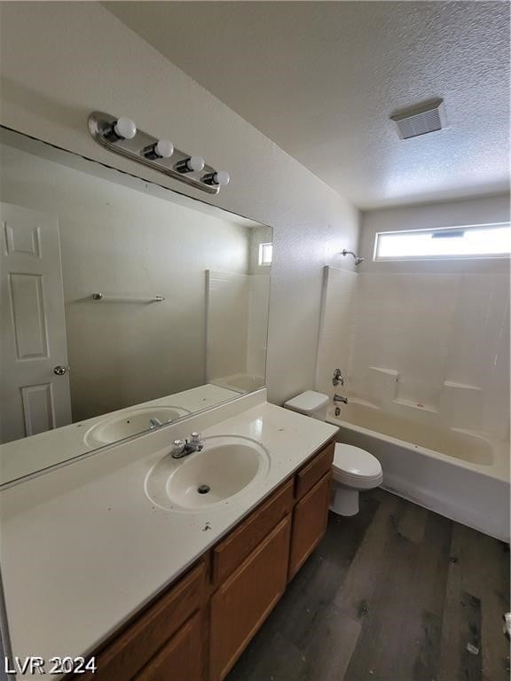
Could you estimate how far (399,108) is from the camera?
1321mm

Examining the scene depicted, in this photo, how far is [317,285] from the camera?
237 centimetres

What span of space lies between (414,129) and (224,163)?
102 centimetres

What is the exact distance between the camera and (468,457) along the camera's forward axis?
7.91 feet

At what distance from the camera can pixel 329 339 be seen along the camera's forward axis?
2.69m

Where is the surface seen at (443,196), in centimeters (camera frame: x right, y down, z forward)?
(160, -123, 236)

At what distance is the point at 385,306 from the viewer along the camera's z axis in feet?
9.43

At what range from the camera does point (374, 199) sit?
8.42 ft

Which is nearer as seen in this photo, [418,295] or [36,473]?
[36,473]

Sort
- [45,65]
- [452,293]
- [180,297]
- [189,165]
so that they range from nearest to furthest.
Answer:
[45,65]
[189,165]
[180,297]
[452,293]

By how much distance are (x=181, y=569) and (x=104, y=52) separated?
1625 millimetres

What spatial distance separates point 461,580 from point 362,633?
729 millimetres

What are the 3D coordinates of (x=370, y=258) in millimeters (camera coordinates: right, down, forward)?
(1229, -878, 2955)

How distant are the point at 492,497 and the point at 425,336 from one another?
1.36m

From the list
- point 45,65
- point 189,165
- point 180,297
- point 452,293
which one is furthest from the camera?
point 452,293

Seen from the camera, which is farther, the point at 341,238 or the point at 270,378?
the point at 341,238

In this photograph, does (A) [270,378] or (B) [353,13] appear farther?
(A) [270,378]

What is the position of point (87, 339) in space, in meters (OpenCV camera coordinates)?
(-0.66, -0.01, 1.09)

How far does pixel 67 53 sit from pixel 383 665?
102 inches

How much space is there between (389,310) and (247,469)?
7.50 ft

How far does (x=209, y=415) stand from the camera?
59.8 inches

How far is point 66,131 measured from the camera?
0.89 meters

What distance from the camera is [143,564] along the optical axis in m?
0.74
